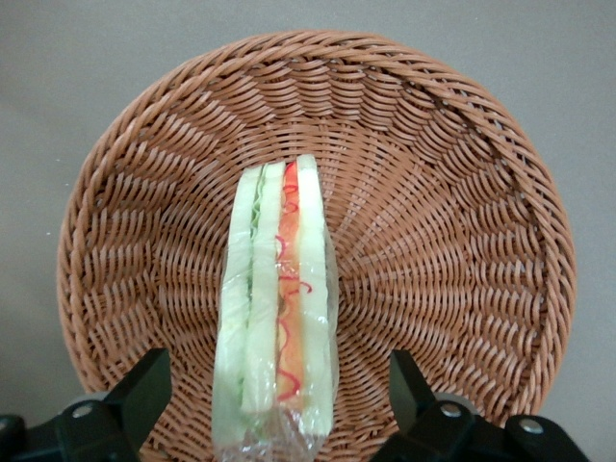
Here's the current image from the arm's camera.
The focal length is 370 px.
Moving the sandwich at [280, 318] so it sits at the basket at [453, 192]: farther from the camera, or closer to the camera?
Farther.
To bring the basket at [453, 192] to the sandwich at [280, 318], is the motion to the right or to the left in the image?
Left.
